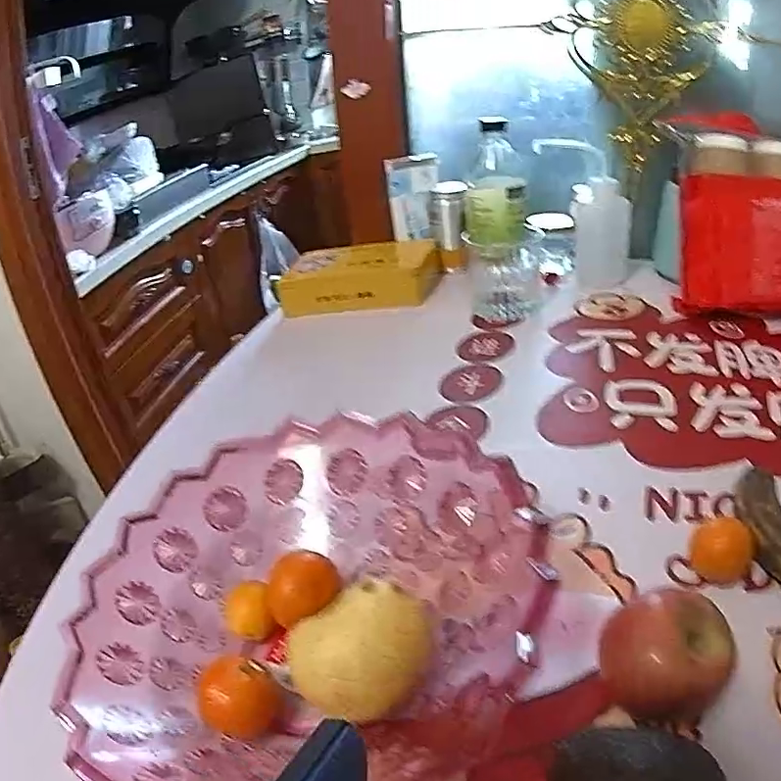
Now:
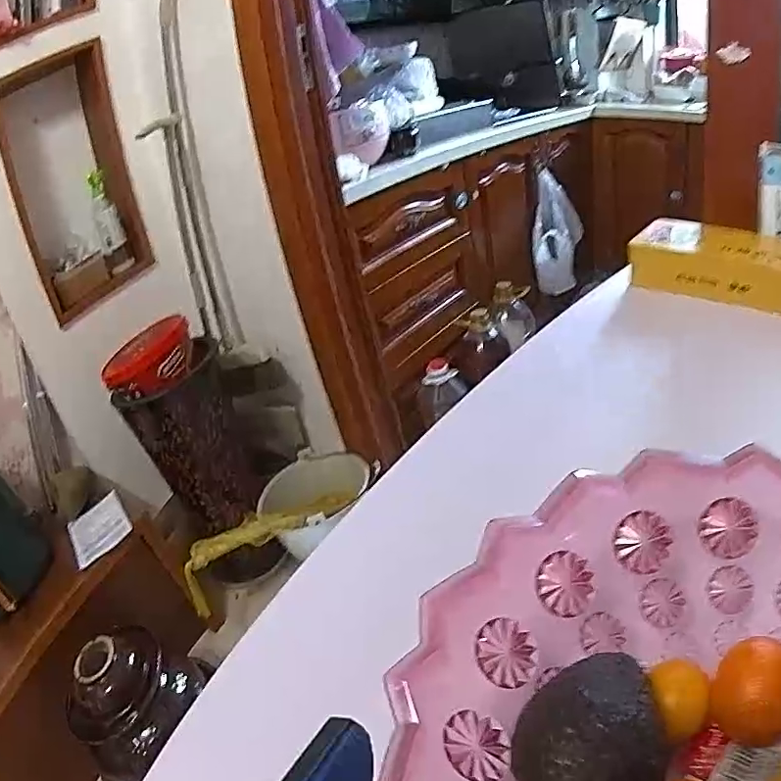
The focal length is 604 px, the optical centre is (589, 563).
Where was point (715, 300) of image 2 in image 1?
[350, 310]
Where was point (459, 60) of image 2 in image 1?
[181, 126]
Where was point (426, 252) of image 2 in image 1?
[162, 322]
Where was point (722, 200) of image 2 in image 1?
[364, 220]
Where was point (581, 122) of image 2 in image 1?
[296, 164]
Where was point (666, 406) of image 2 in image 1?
[288, 409]
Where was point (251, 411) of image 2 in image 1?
[35, 508]
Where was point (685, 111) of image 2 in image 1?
hidden
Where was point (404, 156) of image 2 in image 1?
[129, 237]
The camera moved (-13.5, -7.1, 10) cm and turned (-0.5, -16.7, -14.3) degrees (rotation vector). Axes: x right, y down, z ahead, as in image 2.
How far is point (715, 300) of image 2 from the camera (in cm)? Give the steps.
Same point in image 1: (350, 310)
Lens distortion: too large to triangulate
Estimated depth: about 55.0 cm
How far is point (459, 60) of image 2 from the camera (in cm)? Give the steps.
Same point in image 1: (181, 126)
Lens distortion: too large to triangulate
Estimated depth: about 156.8 cm
